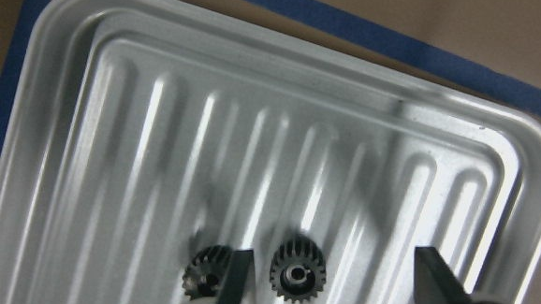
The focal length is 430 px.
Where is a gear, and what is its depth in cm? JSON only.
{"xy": [298, 270], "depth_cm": 16.6}
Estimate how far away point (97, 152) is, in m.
0.167
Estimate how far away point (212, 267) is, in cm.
16.3
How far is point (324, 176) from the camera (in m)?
0.169
